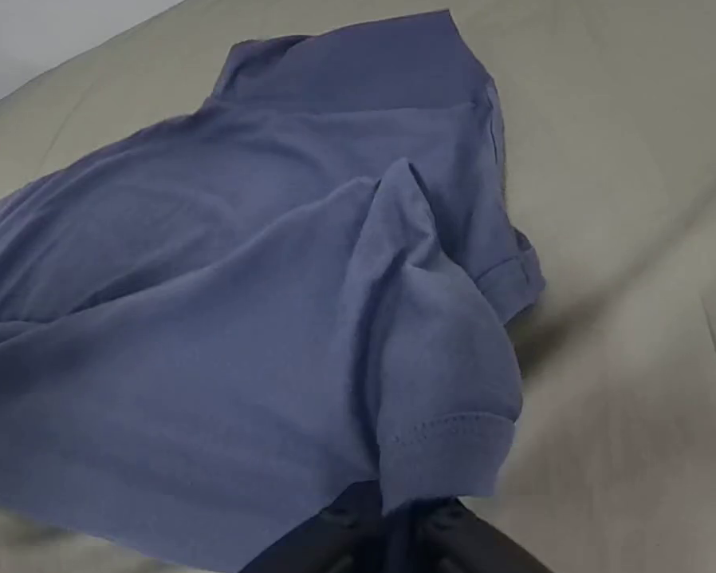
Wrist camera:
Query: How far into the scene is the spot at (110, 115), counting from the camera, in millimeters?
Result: 484 mm
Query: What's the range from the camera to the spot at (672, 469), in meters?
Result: 0.132 m
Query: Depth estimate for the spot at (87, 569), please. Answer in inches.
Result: 6.9 in
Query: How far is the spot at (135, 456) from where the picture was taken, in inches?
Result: 6.9 in
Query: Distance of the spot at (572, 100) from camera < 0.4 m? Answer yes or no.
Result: yes
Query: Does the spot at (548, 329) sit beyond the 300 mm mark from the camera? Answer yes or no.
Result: no
